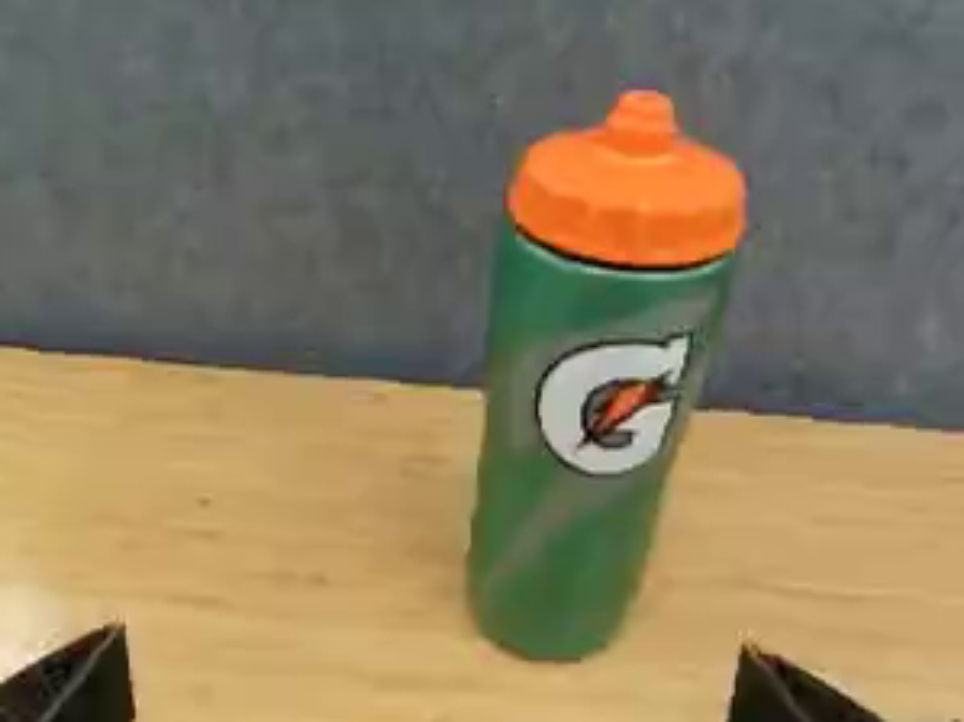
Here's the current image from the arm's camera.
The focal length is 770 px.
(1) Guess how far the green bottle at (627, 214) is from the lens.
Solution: 20.7 cm
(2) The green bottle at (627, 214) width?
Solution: 6.9 cm
